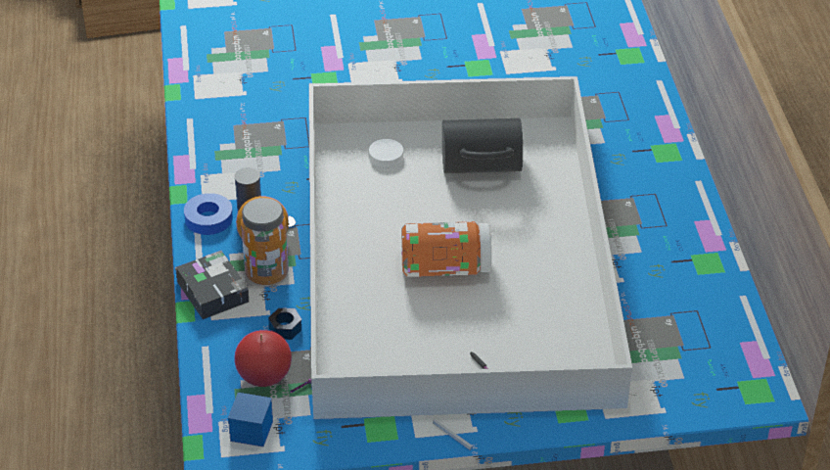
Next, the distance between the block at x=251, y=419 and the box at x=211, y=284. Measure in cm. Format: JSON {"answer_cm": 27}
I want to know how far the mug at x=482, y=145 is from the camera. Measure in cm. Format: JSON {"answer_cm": 258}
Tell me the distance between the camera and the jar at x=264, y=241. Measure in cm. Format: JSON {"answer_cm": 240}
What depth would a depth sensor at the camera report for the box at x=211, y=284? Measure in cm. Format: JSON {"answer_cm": 242}
